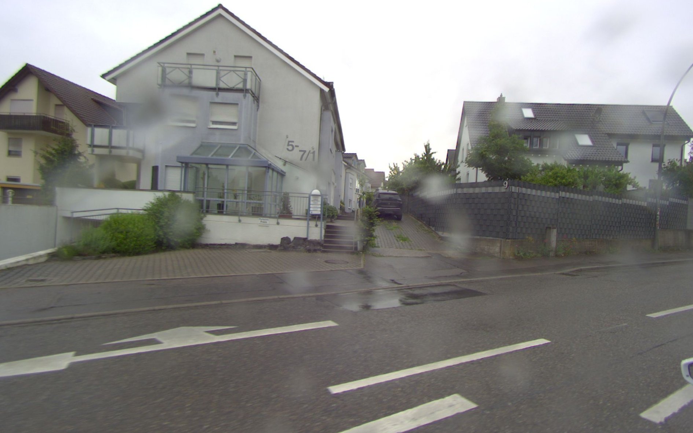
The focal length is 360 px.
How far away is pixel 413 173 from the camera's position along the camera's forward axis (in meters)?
25.2

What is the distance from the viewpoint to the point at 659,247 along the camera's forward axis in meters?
19.0

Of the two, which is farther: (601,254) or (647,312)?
(601,254)

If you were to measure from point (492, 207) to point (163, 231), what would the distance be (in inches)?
470

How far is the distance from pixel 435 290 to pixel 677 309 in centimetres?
418

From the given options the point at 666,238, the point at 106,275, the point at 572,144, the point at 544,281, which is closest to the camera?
the point at 106,275

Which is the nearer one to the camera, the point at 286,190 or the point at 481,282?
the point at 481,282

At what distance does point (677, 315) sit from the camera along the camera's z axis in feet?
19.5

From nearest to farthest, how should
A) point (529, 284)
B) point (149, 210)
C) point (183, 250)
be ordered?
point (529, 284), point (183, 250), point (149, 210)

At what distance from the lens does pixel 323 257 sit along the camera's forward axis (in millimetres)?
11142

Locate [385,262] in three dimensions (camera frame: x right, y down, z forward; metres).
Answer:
(1.18, 1.34, 10.85)

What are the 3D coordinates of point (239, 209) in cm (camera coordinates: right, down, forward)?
(-488, -30, 1643)

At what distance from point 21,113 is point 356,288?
2755 centimetres

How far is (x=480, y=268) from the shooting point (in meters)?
10.7

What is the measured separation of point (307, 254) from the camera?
1155cm

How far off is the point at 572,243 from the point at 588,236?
1.58 metres

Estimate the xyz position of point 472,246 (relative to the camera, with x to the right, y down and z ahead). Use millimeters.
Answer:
(4876, 1108, 13980)

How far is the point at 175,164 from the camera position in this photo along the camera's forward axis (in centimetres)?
1654

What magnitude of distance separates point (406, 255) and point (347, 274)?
3.97 meters

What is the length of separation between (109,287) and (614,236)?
779 inches

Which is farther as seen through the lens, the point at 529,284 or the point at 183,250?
the point at 183,250

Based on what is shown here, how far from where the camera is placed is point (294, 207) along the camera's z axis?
17.8m

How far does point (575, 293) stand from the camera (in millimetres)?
7589
